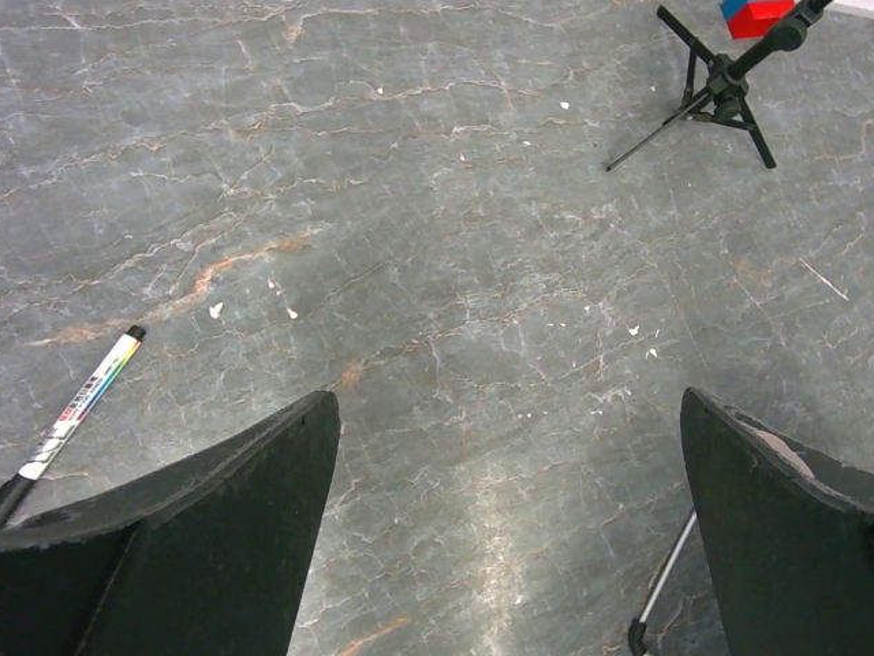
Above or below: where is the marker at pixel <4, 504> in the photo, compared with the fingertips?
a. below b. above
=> a.
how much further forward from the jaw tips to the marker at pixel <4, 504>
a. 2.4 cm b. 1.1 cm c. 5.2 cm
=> c.
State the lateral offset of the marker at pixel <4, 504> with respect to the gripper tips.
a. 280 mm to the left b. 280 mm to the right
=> a.
